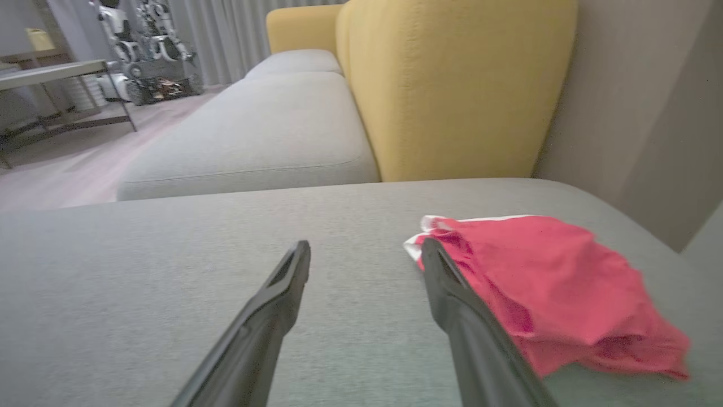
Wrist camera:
Operator: If I'm looking through this camera, how far away is pixel [221, 178]? A rough figure will do. Don't use digits.
Robot: fifty-six centimetres
Operator: Estimate the camera's range to pixel [653, 297]. A rough figure will do. Don't use digits.
Robot: twenty-four centimetres
Operator: Depth reading at pixel [257, 167]? A rough figure will do. Don't use digits.
Robot: fifty-seven centimetres
Operator: Which one is less deep in the scene, pixel [175, 64] or pixel [116, 216]?
Robot: pixel [116, 216]
Operator: Depth reading at pixel [594, 21]? A rough figure will do. Don't use digits.
Robot: forty-two centimetres
Operator: Distance between pixel [537, 196] and pixel [175, 64] please
A rough figure will do. Don't use digits.
Robot: three hundred fifty-seven centimetres
Operator: depth of pixel [537, 196]
A rough figure will do. Don't use digits.
Robot: thirty-nine centimetres
Operator: Could you work out the distance between pixel [116, 216] and pixel [257, 167]? A rough figure will do. Don't use digits.
Robot: twenty-six centimetres
